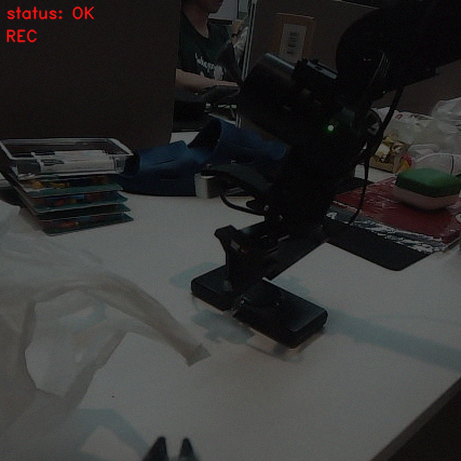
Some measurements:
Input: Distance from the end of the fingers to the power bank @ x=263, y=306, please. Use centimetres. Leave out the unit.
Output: 41
